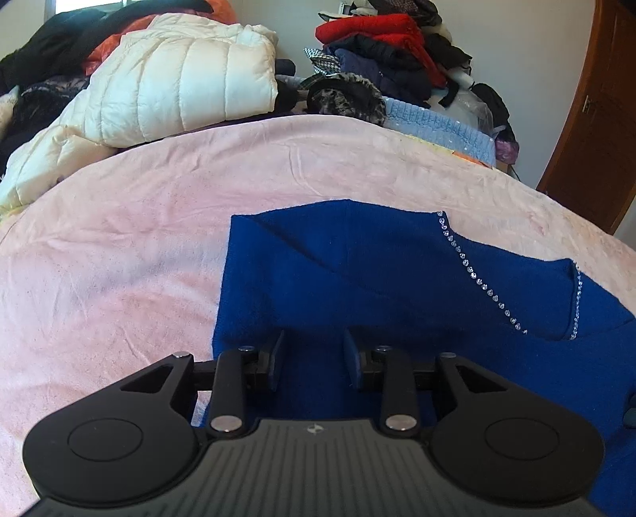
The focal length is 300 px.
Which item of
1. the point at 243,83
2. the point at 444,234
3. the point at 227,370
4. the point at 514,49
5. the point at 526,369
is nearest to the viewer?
the point at 227,370

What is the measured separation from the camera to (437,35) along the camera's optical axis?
47.41 inches

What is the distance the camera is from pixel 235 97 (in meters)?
0.319

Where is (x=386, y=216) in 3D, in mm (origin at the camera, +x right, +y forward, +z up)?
(52, 216, 41)

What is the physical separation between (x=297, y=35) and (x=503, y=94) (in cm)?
152.0

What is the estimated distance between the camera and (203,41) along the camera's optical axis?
325 mm

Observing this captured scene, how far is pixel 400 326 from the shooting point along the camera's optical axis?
0.531ft

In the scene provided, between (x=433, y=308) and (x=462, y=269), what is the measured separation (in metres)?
0.053

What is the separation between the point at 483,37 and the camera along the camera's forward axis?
123.5 cm

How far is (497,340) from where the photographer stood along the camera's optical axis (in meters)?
0.161

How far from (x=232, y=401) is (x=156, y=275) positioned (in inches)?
5.02

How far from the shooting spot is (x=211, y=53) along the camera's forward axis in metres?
0.309

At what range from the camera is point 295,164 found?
29.6 centimetres

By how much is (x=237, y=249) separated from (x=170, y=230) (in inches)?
2.27

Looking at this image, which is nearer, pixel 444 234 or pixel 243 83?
pixel 444 234

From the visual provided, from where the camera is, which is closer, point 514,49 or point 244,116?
point 244,116

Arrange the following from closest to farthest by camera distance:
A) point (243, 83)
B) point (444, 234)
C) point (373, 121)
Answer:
1. point (444, 234)
2. point (243, 83)
3. point (373, 121)

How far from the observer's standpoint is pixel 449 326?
165 millimetres

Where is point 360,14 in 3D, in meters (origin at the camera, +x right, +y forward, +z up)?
(0.274, 1.299, 1.531)

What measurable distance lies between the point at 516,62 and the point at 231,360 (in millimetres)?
2177

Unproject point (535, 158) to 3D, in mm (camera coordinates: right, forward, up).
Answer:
(1475, 1526, 763)

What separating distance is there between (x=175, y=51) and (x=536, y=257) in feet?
1.659
